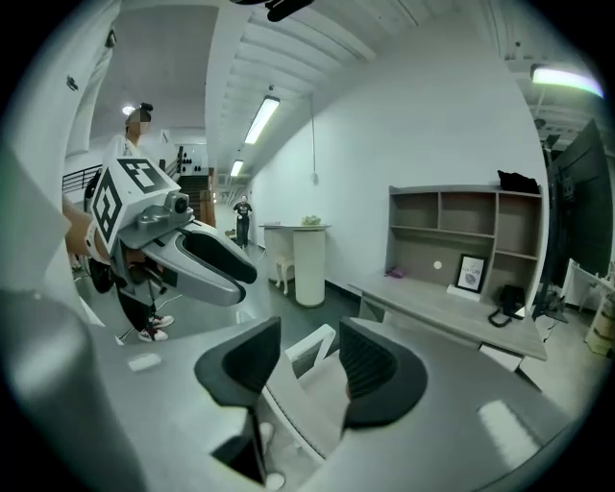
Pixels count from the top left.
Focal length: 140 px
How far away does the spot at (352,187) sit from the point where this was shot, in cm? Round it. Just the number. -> 124
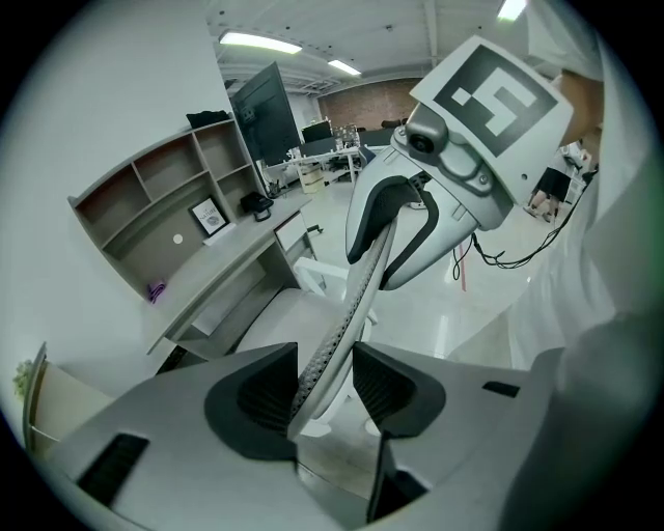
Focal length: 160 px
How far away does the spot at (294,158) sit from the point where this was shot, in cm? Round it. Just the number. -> 281
